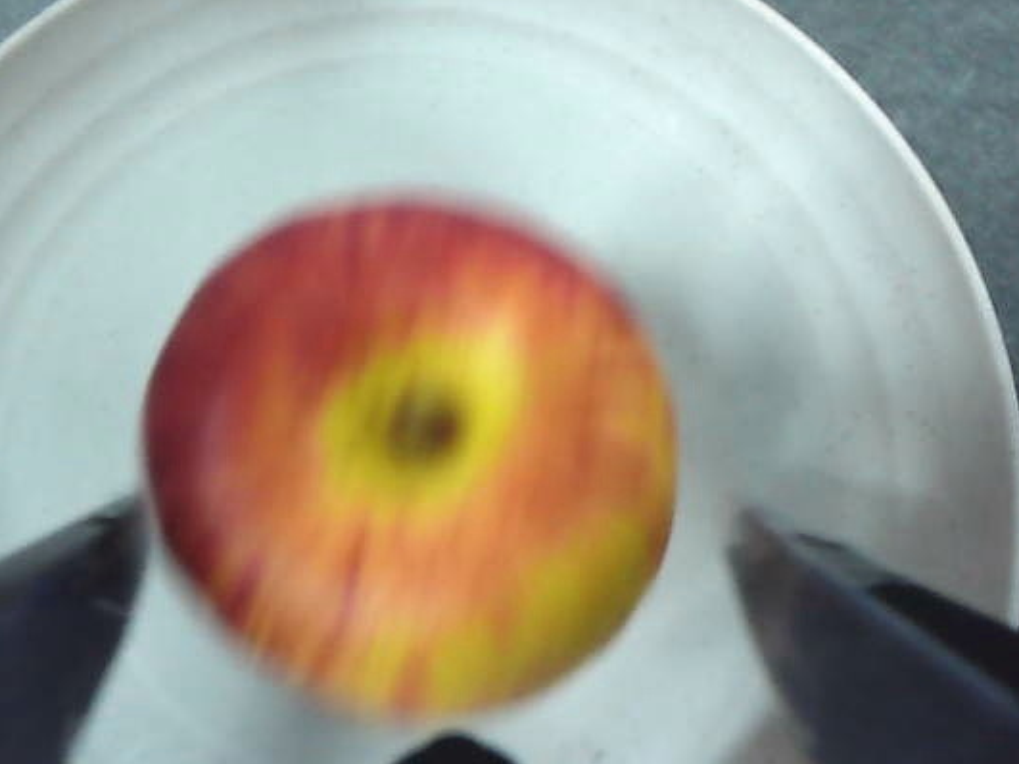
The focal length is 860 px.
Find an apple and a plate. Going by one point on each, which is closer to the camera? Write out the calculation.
Apple: pixel (411, 417), depth ≈ 9.4 cm
Plate: pixel (534, 60), depth ≈ 17.0 cm
Depths: 9.4 < 17.0
Closer to the camera: apple
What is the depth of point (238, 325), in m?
0.101
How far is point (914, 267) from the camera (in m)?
0.142
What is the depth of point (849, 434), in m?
0.149
